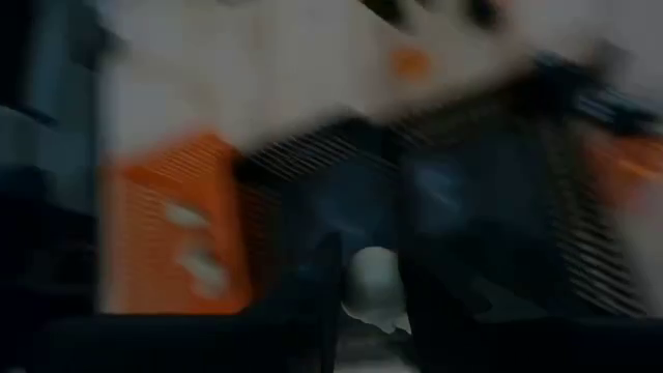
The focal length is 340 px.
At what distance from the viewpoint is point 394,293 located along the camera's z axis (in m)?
0.098

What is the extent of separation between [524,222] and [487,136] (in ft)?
0.206

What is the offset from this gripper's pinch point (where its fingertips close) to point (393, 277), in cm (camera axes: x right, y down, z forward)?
(0.7, 0.7, -1.0)

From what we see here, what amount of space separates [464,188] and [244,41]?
242mm

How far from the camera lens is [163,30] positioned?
0.365 m

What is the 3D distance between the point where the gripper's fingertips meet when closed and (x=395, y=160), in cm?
15.0

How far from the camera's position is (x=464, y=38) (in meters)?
0.250

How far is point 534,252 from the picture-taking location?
215 mm

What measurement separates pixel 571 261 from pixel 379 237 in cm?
12.2

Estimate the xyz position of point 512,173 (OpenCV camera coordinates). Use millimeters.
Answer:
(120, -10, 226)

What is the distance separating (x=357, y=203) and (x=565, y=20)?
0.191m

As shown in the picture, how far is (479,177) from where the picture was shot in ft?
0.764

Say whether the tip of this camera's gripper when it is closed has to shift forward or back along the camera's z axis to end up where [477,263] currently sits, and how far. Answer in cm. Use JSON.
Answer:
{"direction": "forward", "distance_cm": 11.7}

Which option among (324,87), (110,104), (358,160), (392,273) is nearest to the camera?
(392,273)

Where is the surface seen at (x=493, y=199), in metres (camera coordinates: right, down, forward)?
(0.108, 0.007, 0.228)

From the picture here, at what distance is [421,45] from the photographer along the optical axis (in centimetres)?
26.1

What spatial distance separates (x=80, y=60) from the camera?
41.0 centimetres

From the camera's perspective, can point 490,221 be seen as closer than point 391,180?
Yes

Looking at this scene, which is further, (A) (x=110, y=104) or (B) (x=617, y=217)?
(A) (x=110, y=104)

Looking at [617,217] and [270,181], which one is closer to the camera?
[617,217]

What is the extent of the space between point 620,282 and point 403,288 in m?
0.182

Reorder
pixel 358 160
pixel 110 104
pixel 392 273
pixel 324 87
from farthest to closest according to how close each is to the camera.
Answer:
pixel 110 104 > pixel 324 87 > pixel 358 160 > pixel 392 273

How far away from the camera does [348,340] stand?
0.730 feet

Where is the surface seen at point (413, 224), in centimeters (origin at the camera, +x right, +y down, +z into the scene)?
(5.8, 2.6, 24.5)

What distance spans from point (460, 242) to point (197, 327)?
0.222m

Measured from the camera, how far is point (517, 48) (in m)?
0.236

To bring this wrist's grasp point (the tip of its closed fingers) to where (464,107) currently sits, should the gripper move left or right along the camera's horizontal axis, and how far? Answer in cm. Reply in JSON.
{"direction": "right", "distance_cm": 7.2}
